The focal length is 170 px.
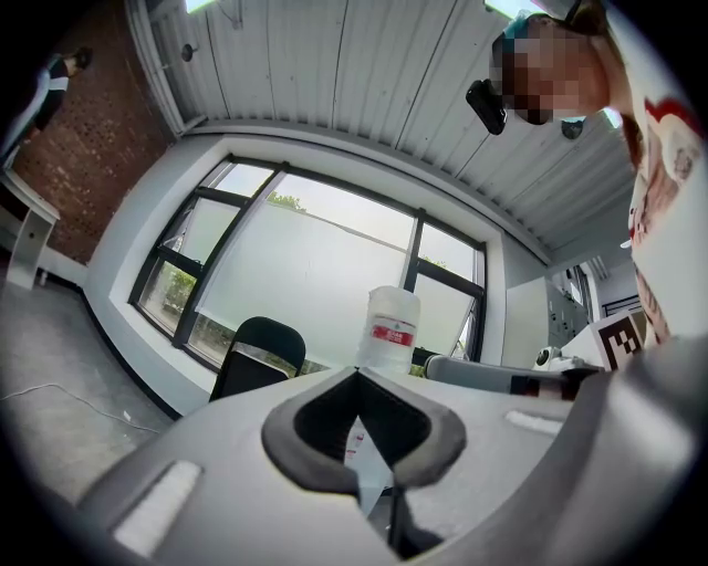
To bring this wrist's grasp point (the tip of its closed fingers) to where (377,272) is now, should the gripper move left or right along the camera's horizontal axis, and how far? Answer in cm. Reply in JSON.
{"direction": "right", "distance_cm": 18.0}

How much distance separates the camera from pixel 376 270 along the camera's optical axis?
1457 millimetres

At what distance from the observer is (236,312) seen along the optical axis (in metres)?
1.17

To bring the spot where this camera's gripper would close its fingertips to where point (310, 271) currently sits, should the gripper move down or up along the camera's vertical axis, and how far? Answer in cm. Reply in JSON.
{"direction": "up", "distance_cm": 17.1}

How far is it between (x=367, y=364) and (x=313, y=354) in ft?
2.21

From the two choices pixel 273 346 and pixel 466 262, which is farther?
pixel 466 262

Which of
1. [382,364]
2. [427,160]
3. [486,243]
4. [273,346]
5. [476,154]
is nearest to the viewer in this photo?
[382,364]

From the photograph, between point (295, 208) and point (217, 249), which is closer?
point (217, 249)

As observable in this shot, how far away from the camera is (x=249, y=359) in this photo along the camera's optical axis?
2.528 feet

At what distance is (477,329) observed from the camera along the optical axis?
1389mm

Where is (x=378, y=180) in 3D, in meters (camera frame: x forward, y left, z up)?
(1.516, -0.227, 1.061)

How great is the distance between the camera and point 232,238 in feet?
4.14

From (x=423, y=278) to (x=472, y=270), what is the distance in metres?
0.76

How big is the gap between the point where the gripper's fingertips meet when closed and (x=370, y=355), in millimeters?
608

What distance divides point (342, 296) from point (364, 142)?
1.52 metres

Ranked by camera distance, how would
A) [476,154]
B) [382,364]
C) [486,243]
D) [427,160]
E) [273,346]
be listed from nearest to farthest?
[382,364]
[273,346]
[476,154]
[427,160]
[486,243]

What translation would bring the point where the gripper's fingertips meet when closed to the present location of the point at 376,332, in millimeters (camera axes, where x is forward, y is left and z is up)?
(581, -78, -146)

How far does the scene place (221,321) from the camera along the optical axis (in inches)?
44.18

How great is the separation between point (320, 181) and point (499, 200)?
202.8 cm

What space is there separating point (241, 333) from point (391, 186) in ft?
5.85

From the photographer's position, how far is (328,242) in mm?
1459

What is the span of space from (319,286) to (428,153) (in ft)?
5.45

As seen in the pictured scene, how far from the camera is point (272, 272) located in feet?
4.28

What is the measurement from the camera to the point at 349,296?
1.35 m

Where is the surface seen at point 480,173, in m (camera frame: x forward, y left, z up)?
(1.260, -1.251, 1.137)

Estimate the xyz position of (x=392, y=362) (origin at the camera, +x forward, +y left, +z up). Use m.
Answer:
(0.637, -0.146, -0.313)

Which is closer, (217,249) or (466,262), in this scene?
(217,249)
